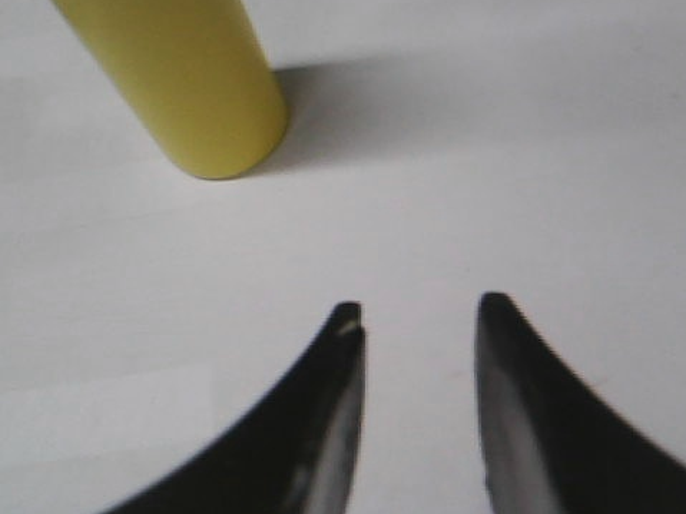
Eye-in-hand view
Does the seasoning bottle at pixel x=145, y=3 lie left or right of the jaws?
Left, as far as I can tell.
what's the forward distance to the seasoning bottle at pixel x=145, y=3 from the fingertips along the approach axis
Around 14.3 cm to go.
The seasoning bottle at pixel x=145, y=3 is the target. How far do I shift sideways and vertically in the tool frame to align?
Move the gripper 9.6 cm to the left and 3.6 cm up.
